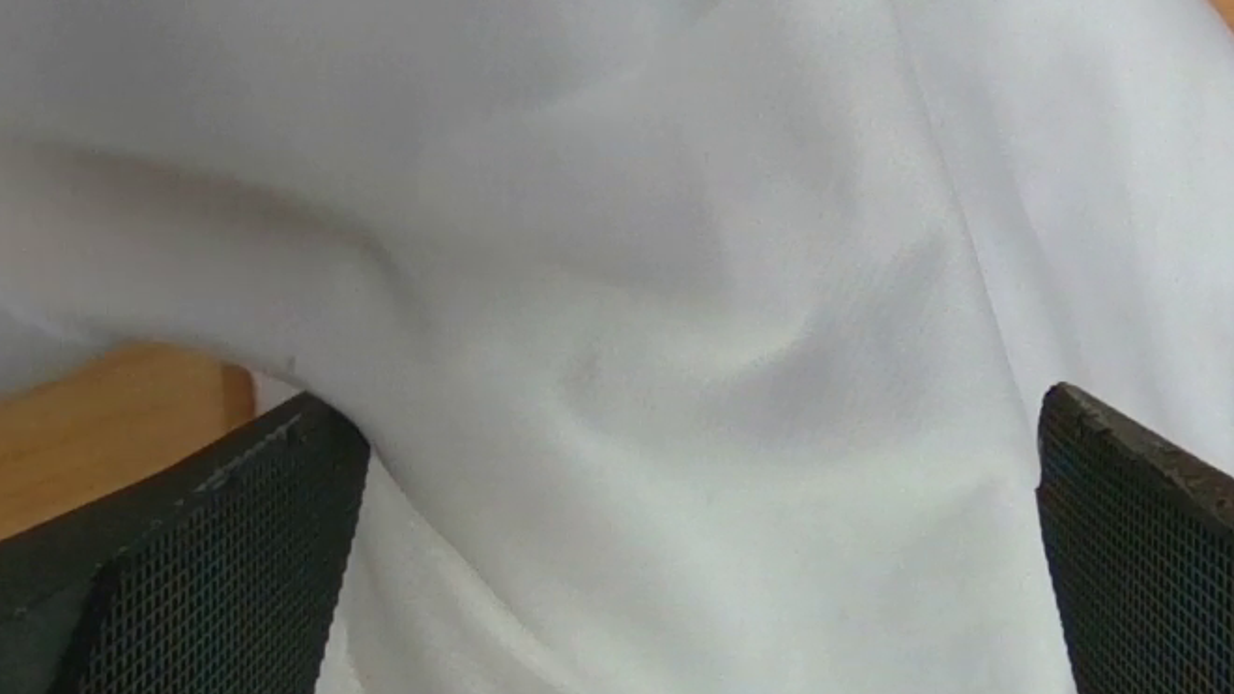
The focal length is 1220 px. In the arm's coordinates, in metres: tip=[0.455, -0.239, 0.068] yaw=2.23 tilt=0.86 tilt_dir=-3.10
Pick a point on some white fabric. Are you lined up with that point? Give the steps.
White fabric: pixel (492, 34)
Where the gripper would land, going straight down: (581, 353)
Offset right in the image ≈ -0.015 m
Offset up in the image ≈ 0.044 m
Image right, in the arm's axes = (cos(yaw), sin(yaw)) = (cos(2.23), sin(2.23)) = (-0.612, 0.790)
Image up, in the arm's axes = (-sin(yaw), cos(yaw)) = (-0.790, -0.612)
Move = offset right · image right + offset up · image up = -0.015 · (-0.612, 0.790) + 0.044 · (-0.790, -0.612) = (-0.026, -0.039) m
Target = tip + move = (0.455, -0.239) + (-0.026, -0.039) = (0.429, -0.278) m
Length of the move = √((-0.026)² + (-0.039)²) = 0.047 m
Lined up (within 0.02 m)? 0.047 ≥ 0.02, so no
